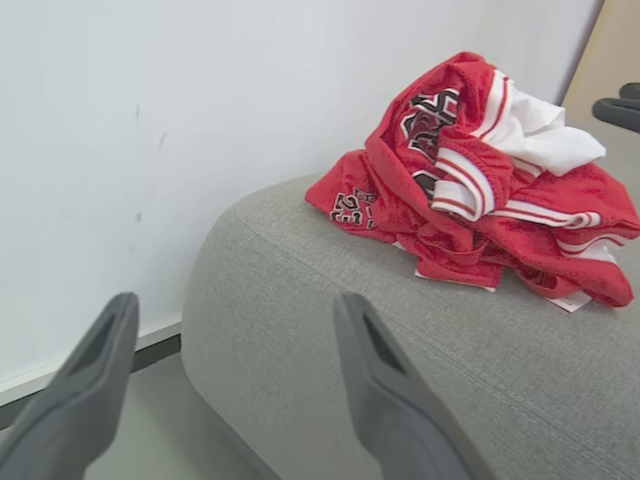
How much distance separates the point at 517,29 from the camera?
3.634ft

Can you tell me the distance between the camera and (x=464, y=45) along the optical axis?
97.3cm

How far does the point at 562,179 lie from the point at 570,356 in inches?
5.49

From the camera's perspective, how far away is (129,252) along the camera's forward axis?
590 mm

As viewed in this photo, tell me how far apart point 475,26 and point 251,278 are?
2.425ft

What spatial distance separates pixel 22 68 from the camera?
1.374 ft

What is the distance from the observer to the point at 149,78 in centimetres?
52.2

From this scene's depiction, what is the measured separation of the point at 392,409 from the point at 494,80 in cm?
38.7

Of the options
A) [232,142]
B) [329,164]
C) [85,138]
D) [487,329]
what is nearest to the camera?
[487,329]

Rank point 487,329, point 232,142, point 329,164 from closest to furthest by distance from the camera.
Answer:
point 487,329, point 232,142, point 329,164

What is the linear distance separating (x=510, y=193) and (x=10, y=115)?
438mm

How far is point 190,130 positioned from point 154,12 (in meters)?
0.135

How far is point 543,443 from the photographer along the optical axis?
0.336 m

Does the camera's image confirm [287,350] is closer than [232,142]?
Yes

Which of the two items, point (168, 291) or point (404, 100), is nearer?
point (404, 100)

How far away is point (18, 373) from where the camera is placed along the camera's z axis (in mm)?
529

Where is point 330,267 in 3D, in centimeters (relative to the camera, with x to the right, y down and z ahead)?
(0.9, 2.5, 43.5)

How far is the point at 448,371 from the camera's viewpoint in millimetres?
370

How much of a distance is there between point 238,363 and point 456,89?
1.002 ft

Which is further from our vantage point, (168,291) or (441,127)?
(168,291)

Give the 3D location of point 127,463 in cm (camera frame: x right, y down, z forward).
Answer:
(-23.0, 27.0, 54.1)

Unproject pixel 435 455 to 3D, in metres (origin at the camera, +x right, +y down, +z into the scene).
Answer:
(0.018, 0.034, 0.078)

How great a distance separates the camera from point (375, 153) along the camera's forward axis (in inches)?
16.31
